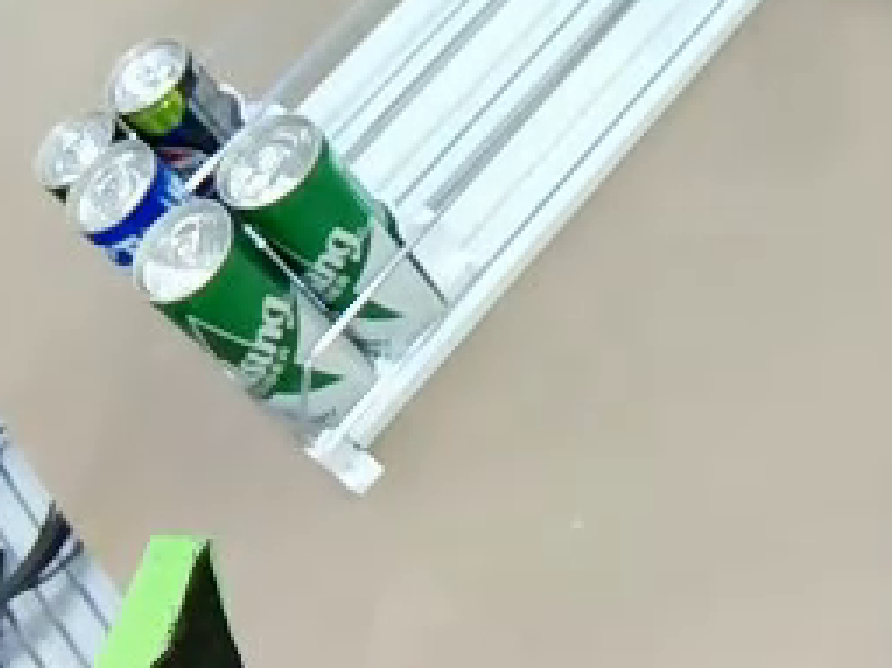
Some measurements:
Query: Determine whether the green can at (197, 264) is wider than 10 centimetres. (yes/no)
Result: No
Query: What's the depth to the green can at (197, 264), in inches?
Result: Approximately 20.2 inches
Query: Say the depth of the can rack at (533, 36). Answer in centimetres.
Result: Approximately 72.7 centimetres
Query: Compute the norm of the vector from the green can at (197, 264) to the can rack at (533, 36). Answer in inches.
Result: Approximately 10.8 inches
